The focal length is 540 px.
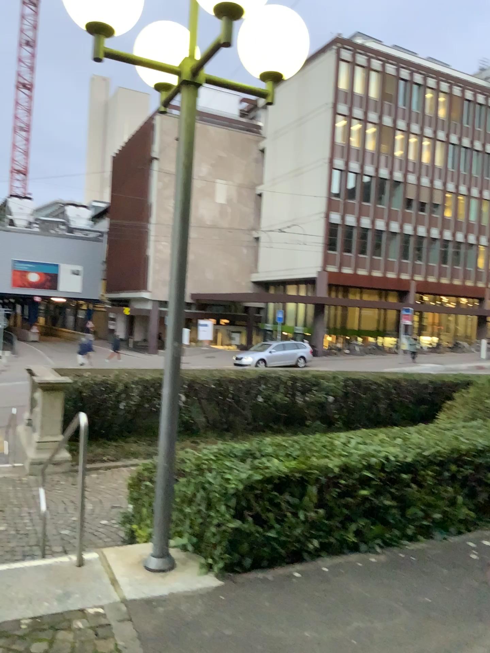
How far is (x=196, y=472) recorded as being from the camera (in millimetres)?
4211

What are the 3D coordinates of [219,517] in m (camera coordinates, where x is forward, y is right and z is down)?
(3.71, -0.17, 1.36)

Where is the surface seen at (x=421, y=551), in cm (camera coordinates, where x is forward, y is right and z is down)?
(412, 134, 176)

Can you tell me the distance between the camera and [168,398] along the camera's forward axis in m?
3.46

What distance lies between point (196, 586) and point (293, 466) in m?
1.06

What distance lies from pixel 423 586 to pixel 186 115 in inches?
137

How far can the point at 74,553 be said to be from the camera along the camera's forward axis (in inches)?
144

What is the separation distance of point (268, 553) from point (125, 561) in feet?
3.11

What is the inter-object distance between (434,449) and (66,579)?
9.81ft

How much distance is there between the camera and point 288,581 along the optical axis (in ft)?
11.5

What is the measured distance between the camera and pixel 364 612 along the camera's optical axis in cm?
320

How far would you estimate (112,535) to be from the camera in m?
3.97

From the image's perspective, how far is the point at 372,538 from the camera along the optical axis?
13.4 feet

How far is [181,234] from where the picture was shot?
351 cm

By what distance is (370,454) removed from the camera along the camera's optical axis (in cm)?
434

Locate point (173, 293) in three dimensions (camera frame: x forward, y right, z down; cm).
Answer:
(342, -44, -16)
